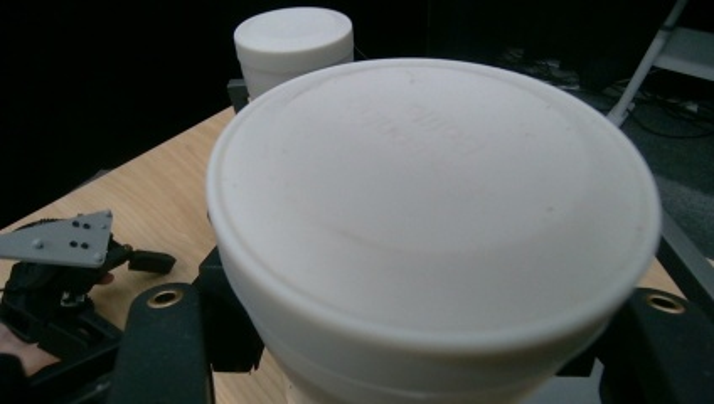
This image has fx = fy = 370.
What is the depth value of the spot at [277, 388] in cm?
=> 28.1
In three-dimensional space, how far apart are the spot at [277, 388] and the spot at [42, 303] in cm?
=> 17.6
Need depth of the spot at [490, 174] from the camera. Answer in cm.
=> 7.1
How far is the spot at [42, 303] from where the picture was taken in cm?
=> 25.4
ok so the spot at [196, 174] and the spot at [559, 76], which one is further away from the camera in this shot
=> spot at [559, 76]
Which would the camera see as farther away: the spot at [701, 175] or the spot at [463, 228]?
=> spot at [701, 175]
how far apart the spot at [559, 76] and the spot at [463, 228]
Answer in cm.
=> 228.7
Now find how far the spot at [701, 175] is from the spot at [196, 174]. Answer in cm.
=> 182.4
